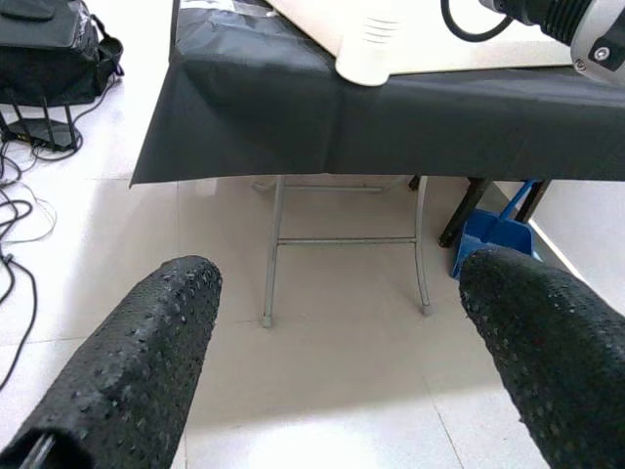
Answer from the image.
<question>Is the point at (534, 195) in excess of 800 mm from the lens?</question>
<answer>yes</answer>
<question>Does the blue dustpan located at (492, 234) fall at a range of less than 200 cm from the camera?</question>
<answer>yes</answer>
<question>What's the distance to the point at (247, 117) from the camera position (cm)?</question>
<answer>41.6 cm</answer>
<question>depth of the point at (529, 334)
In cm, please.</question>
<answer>7.5 cm</answer>
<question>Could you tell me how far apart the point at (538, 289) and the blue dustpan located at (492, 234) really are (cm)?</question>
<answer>137.8 cm</answer>
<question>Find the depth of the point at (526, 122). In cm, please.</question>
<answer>47.3 cm</answer>
